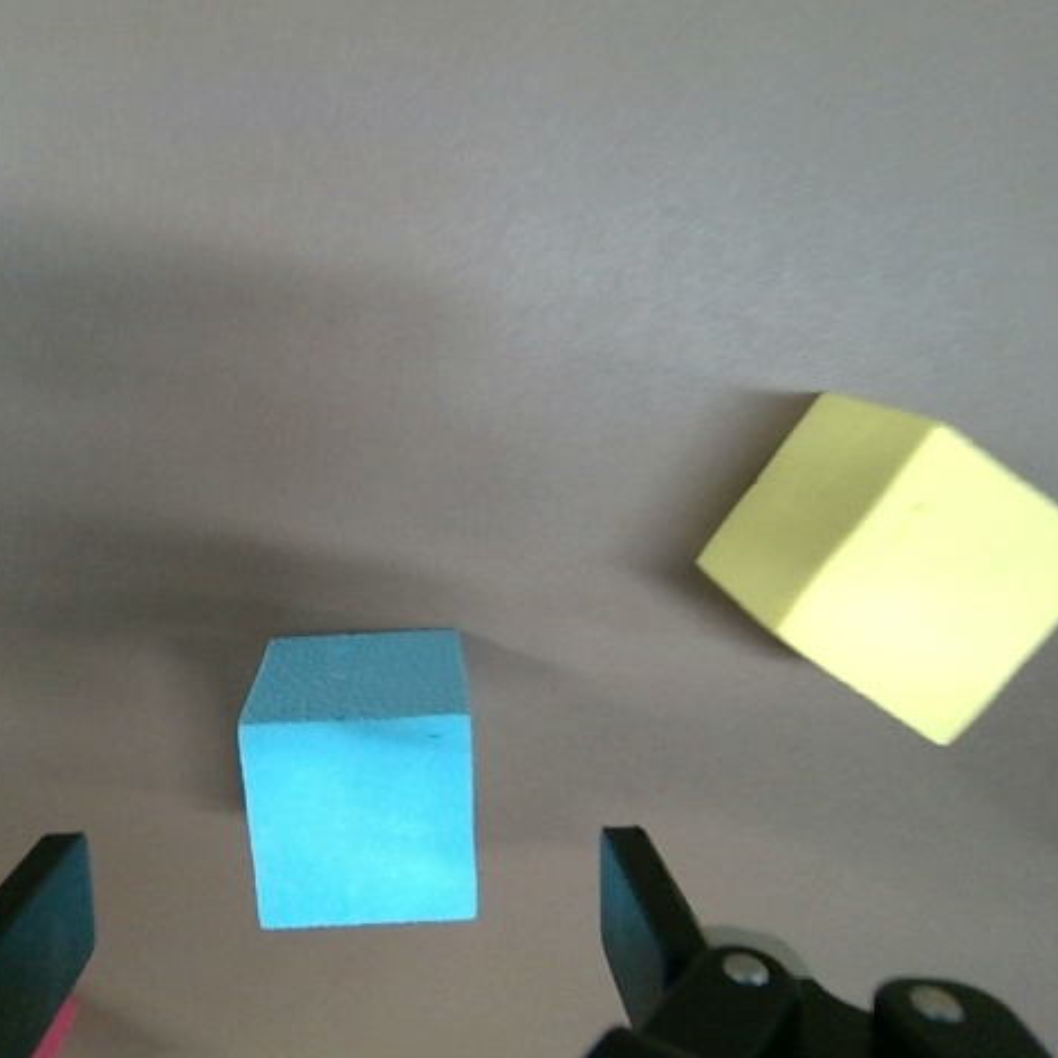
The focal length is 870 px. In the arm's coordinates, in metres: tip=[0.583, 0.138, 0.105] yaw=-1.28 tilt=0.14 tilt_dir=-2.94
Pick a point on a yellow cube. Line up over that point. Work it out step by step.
Yellow cube: pixel (902, 561)
Going straight down, the gripper lands at: (363, 693)
Error right in the picture ~ 0.129 m
Error up in the picture ~ 0.038 m
Picture right, in the arm's axes = (cos(yaw), sin(yaw)) = (cos(-1.28), sin(-1.28)) = (0.287, -0.958)
Picture up, in the arm's axes = (-sin(yaw), cos(yaw)) = (0.958, 0.287)
Move = error right * picture right + error up * picture up = 0.129 * (0.287, -0.958) + 0.038 * (0.958, 0.287) = (0.073, -0.113) m
Goal = tip + move = (0.583, 0.138) + (0.073, -0.113) = (0.656, 0.025) m
Distance to move = sqrt(0.073**2 + (-0.113)**2) = 0.135 m
Lined up before moving (within 0.02 m)? 0.135 >= 0.02, so no
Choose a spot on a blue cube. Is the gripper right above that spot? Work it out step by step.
Blue cube: pixel (359, 781)
Going straight down, the gripper lands at: (363, 693)
Error right in the picture ~ 0.000 m
Error up in the picture ~ -0.018 m
Picture right, in the arm's axes = (cos(yaw), sin(yaw)) = (cos(-1.28), sin(-1.28)) = (0.287, -0.958)
Picture up, in the arm's axes = (-sin(yaw), cos(yaw)) = (0.958, 0.287)
Move = error right * picture right + error up * picture up = 0.000 * (0.287, -0.958) + (-0.018) * (0.958, 0.287) = (-0.017, -0.005) m
Goal = tip + move = (0.583, 0.138) + (-0.017, -0.005) = (0.566, 0.133) m
Distance to move = sqrt((-0.017)**2 + (-0.005)**2) = 0.018 m
Lined up (within 0.02 m)? 0.018 < 0.02, so yes
